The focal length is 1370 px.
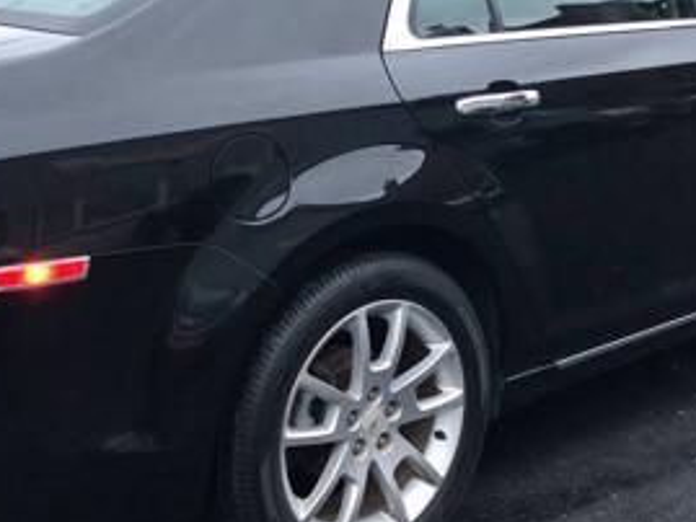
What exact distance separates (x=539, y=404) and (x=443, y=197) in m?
1.30

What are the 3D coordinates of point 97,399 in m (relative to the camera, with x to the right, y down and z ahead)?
(-0.48, 0.26, 2.62)

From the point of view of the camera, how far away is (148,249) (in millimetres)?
2614

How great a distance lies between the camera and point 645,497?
352 cm

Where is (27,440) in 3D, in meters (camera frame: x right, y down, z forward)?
(-0.60, 0.33, 2.56)

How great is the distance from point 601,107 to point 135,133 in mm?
1296

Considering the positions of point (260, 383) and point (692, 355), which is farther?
point (692, 355)

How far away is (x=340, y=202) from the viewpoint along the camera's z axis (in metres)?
2.85

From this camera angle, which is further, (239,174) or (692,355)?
(692,355)

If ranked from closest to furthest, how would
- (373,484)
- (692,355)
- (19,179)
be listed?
1. (19,179)
2. (373,484)
3. (692,355)

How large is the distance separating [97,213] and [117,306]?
0.60 feet

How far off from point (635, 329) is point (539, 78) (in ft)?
2.60

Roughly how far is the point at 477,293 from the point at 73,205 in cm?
112

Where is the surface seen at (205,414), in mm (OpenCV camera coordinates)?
(-284, 306, 2754)

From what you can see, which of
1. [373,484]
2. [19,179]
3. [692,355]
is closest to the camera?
[19,179]

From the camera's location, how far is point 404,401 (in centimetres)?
310

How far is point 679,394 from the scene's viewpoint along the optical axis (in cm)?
418

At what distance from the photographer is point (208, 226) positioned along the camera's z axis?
2.68 metres

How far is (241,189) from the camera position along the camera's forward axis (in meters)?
2.73

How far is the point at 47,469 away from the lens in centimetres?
261

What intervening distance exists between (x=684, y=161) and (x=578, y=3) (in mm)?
514

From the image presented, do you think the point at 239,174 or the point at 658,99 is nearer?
the point at 239,174

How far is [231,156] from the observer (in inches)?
107
